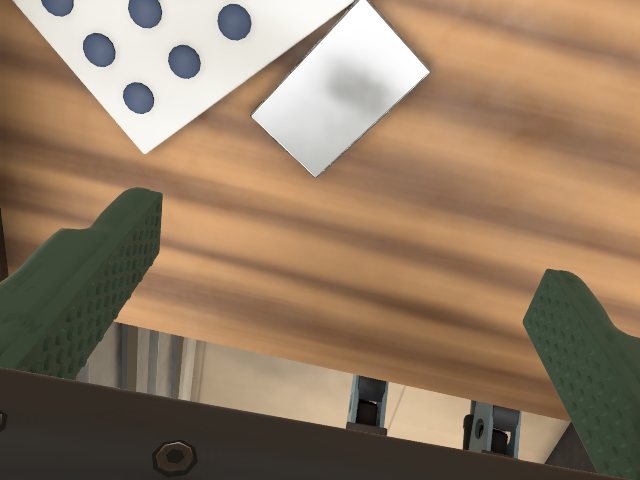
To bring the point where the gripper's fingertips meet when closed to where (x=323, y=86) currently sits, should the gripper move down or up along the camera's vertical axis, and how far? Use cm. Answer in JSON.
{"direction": "up", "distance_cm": 9.9}

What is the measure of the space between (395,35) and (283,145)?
9.6 cm

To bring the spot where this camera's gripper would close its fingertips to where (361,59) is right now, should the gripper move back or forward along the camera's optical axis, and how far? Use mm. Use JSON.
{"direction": "forward", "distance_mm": 156}

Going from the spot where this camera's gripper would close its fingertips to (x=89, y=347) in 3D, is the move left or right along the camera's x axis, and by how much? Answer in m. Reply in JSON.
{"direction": "left", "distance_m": 0.058}

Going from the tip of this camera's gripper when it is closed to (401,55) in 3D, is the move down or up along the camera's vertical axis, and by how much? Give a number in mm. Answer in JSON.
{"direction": "up", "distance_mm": 114}

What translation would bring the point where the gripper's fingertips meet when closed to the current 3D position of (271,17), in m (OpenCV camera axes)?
(-0.037, -0.134, 0.149)

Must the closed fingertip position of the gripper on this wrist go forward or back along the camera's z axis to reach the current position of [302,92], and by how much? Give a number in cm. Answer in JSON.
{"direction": "forward", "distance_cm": 16.8}

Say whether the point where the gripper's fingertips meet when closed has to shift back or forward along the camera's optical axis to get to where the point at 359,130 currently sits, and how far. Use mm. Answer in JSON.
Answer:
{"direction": "forward", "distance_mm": 176}

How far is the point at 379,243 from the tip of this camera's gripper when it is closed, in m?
0.226

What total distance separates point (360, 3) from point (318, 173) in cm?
10.6

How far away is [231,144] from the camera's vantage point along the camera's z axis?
13.78 inches

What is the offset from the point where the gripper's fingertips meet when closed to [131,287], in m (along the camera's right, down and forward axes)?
(-0.057, 0.006, -0.020)

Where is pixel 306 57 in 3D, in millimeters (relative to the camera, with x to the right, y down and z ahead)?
(-8, -109, 311)

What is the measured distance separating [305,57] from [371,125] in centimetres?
5.7

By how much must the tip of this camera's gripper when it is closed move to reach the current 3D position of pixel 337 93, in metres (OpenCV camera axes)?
(0.002, -0.095, 0.167)

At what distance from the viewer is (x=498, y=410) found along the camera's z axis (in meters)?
0.849

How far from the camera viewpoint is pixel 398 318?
0.406m

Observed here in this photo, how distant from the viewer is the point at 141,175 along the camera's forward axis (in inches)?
14.48

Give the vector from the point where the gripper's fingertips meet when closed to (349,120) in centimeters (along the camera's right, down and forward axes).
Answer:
(1.0, -8.1, 17.4)

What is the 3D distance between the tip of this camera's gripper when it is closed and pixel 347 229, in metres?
0.221
